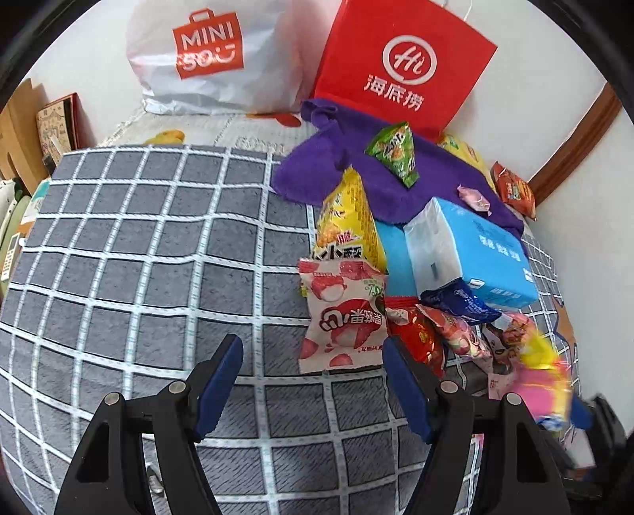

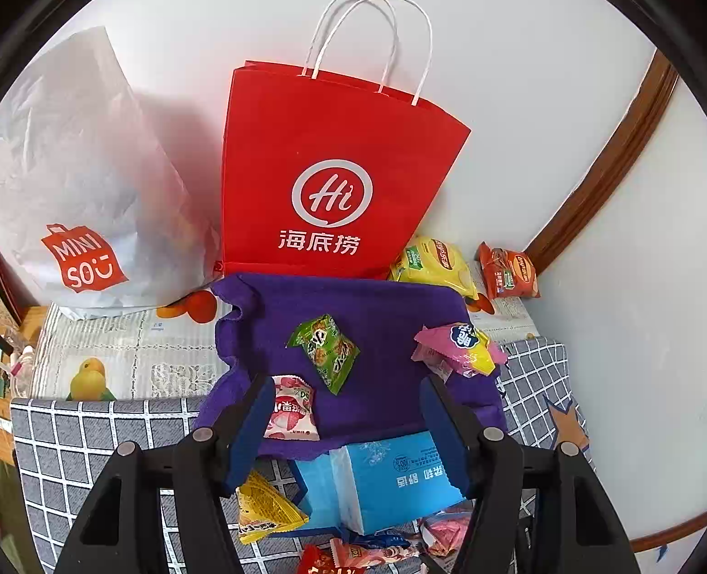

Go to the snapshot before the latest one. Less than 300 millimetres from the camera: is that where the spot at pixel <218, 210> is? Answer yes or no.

Yes

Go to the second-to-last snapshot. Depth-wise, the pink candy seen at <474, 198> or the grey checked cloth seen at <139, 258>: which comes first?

That would be the grey checked cloth.

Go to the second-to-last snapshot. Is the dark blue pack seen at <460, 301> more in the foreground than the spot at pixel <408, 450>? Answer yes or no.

No

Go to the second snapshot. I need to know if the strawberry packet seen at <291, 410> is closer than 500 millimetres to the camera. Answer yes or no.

Yes

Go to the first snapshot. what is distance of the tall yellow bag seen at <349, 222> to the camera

Somewhere near 156 millimetres.

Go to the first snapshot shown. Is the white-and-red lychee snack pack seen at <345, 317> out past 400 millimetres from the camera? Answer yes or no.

No

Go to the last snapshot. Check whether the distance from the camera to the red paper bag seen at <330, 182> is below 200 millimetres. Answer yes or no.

No

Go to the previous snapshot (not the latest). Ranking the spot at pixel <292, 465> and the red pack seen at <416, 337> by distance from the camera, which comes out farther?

The farther one is the red pack seen at <416, 337>.

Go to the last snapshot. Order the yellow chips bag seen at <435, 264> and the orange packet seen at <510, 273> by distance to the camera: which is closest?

The yellow chips bag is closest.

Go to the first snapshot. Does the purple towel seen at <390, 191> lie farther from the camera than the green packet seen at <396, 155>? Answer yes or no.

No

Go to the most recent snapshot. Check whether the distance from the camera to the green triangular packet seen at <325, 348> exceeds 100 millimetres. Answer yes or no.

Yes

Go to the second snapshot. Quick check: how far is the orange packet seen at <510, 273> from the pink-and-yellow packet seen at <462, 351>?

approx 327 millimetres

